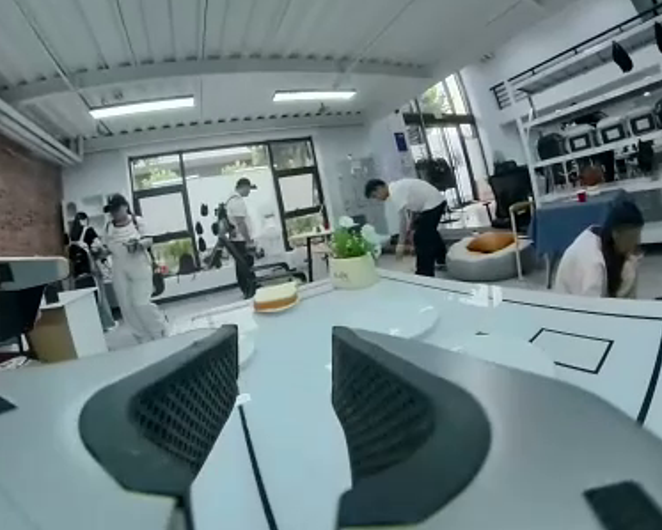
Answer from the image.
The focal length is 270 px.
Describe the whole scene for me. A gripper with two dark textured fingers is held over a white table with black line markings, where a potted plant with white flowers and a small cake-like item sit. Behind it is a bright room with large windows, ceiling lights, a brick wall on the left and shelving on the right. Several people are around the room, including one bending over near a round grey seat with an orange cushion.
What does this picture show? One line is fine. A gripper's view across a white table with a potted plant and a cake-like item, with several people in a bright workshop-like room behind.
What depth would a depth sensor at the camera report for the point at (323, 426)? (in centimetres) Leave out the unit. 26.5
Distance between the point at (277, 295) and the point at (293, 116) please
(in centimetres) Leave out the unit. 457.0
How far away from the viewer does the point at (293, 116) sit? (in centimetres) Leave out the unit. 425.5
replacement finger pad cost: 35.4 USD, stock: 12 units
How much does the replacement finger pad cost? The replacement finger pad costs 35.4 USD.
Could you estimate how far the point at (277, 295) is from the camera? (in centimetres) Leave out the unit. 62.1
